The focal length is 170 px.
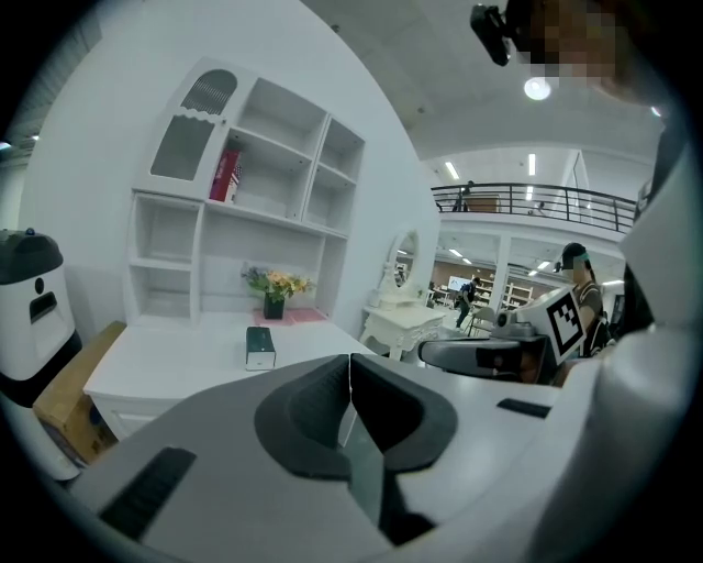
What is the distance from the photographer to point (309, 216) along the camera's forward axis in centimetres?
99.3

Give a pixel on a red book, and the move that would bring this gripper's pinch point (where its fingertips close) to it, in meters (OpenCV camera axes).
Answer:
[225, 175], offset (-0.529, -0.479, 0.423)

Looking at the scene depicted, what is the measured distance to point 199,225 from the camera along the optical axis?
0.47m

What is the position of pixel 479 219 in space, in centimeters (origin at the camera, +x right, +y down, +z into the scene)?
(310.6, -138.5, 328.3)

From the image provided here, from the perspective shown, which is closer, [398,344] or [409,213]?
[398,344]

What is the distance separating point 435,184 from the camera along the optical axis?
487.3 cm

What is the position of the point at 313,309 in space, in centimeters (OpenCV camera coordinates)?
(-24.8, 22.1, 109.6)

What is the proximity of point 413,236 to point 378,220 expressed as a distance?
1.874ft

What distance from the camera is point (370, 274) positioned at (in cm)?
146.4

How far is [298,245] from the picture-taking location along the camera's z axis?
1.00 metres

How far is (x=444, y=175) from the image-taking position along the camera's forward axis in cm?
463.5

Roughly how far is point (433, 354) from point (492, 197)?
510.8cm

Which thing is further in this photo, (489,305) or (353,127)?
(489,305)

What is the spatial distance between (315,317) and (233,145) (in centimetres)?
99.0

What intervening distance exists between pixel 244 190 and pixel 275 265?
0.45m

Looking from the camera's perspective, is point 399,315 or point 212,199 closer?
point 212,199

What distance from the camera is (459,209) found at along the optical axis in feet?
12.77

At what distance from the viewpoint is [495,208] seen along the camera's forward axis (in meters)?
3.16
